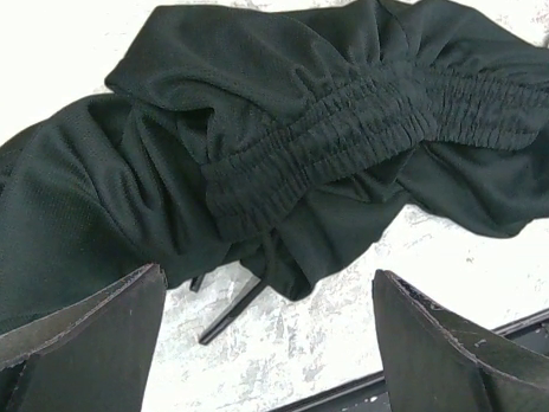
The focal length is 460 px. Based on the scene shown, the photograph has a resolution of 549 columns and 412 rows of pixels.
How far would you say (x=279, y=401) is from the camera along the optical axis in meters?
0.333

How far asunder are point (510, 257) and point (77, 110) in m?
0.357

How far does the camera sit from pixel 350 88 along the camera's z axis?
228mm

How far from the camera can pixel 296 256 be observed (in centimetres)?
29.1

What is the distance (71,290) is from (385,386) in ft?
0.826

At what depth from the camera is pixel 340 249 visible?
306 millimetres

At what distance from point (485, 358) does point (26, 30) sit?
27.5cm

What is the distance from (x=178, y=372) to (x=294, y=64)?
210mm

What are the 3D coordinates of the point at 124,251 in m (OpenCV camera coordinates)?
(-0.079, 0.024, 0.246)

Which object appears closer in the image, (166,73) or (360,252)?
(166,73)

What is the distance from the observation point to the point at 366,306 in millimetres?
350

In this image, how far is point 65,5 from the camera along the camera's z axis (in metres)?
0.261

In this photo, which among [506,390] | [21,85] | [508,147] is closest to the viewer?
[506,390]

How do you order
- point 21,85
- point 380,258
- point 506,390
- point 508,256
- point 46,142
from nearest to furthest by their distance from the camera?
point 506,390 < point 46,142 < point 21,85 < point 380,258 < point 508,256

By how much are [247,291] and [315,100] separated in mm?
149

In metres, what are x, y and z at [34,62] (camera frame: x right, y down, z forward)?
(-0.131, -0.079, 0.258)

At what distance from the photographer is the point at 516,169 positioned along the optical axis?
30.4cm

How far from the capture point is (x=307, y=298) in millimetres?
331

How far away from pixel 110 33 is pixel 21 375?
24.2 centimetres

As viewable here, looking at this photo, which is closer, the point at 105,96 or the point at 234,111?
the point at 234,111

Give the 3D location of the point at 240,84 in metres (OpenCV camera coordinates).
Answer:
(-0.015, -0.053, 0.207)

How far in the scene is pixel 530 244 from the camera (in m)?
0.403

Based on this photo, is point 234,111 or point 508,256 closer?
point 234,111
